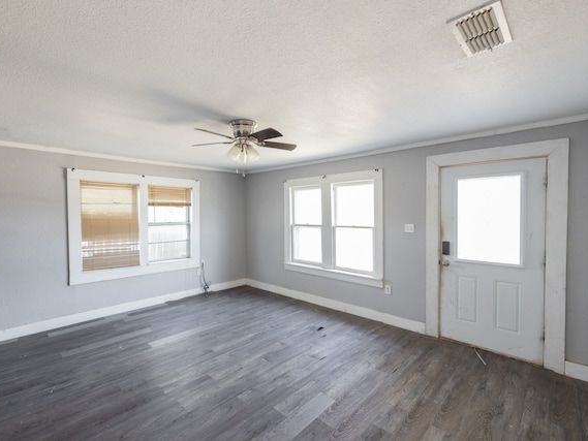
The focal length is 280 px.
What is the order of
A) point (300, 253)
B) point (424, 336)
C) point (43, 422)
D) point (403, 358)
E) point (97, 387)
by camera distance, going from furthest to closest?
point (300, 253), point (424, 336), point (403, 358), point (97, 387), point (43, 422)

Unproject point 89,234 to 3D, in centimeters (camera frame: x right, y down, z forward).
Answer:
(-297, 21, 402)

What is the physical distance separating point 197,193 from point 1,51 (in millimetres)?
3777

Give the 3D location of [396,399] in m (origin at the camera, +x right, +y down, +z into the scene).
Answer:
(0.85, 1.48, 2.38)

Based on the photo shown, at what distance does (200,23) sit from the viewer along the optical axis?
1.31 meters

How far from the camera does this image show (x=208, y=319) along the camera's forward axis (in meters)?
4.09

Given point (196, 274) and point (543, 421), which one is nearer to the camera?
point (543, 421)

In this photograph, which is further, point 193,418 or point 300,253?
point 300,253

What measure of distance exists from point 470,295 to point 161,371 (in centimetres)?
343

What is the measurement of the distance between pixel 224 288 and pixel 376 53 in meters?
5.01

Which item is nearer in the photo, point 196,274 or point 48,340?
point 48,340

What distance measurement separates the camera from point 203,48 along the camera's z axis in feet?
4.93

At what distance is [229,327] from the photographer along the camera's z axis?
380 cm

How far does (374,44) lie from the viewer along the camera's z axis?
59.3 inches

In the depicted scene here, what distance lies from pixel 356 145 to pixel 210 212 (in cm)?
308

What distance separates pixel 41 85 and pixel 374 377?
3.54m

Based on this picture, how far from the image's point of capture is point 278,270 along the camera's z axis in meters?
5.44

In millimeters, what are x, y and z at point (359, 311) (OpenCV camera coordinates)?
(965, 1356, 4268)

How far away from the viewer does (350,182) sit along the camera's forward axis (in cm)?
439

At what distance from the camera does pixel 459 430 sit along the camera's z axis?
2.06 metres

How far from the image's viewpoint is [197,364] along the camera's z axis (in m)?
2.90

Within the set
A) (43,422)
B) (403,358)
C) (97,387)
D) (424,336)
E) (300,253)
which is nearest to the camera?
(43,422)

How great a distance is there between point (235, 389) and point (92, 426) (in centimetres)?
105
